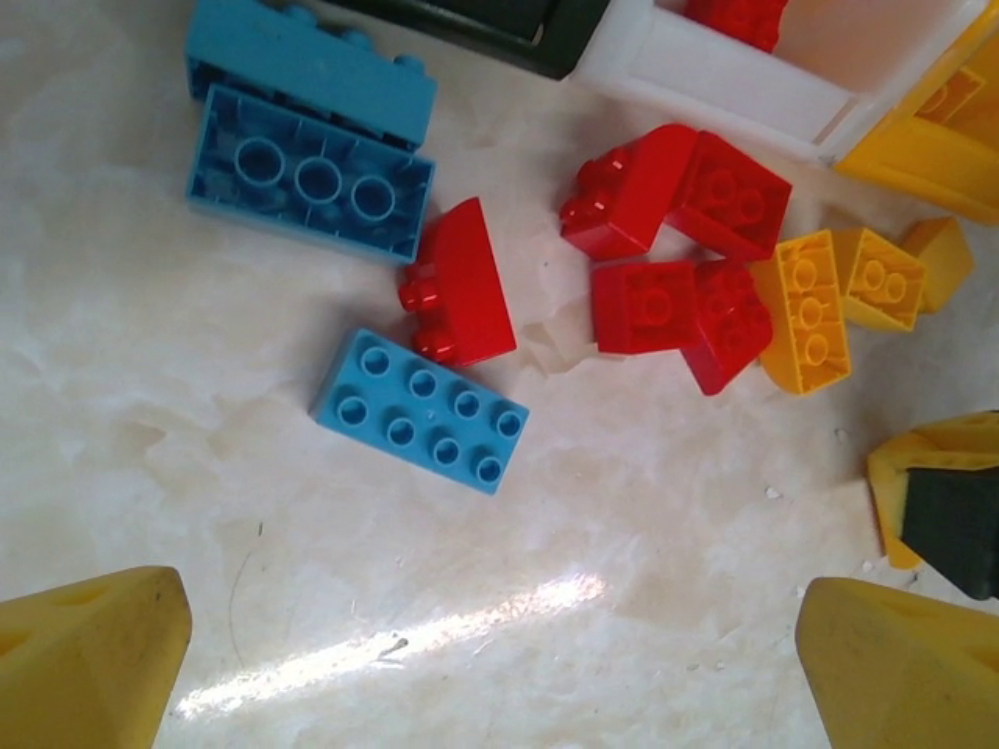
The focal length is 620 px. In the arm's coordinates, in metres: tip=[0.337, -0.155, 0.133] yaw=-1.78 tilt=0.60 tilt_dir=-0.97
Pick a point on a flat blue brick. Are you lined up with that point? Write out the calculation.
Flat blue brick: pixel (419, 409)
Spot straight below the gripper: (337, 473)
Gap right in the picture ~ 0.021 m
Gap up in the picture ~ 0.022 m
Picture right, in the arm's axes = (cos(yaw), sin(yaw)) = (cos(-1.78), sin(-1.78)) = (-0.208, -0.978)
Picture up, in the arm's axes = (-sin(yaw), cos(yaw)) = (0.978, -0.208)
Move = gap right * picture right + gap up * picture up = 0.021 * (-0.208, -0.978) + 0.022 * (0.978, -0.208) = (0.017, -0.025) m
Goal = tip + move = (0.337, -0.155) + (0.017, -0.025) = (0.354, -0.180) m
Distance to move = sqrt(0.017**2 + (-0.025)**2) = 0.030 m
Lined up (within 0.02 m)? 0.030 >= 0.02, so no
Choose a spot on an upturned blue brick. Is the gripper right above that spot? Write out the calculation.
Upturned blue brick: pixel (309, 170)
Spot straight below the gripper: (337, 473)
Gap right in the picture ~ -0.012 m
Gap up in the picture ~ 0.091 m
Picture right, in the arm's axes = (cos(yaw), sin(yaw)) = (cos(-1.78), sin(-1.78)) = (-0.208, -0.978)
Picture up, in the arm's axes = (-sin(yaw), cos(yaw)) = (0.978, -0.208)
Move = gap right * picture right + gap up * picture up = -0.012 * (-0.208, -0.978) + 0.091 * (0.978, -0.208) = (0.091, -0.007) m
Goal = tip + move = (0.337, -0.155) + (0.091, -0.007) = (0.428, -0.162) m
Distance to move = sqrt(0.091**2 + (-0.007)**2) = 0.091 m
Lined up (within 0.02 m)? 0.091 >= 0.02, so no
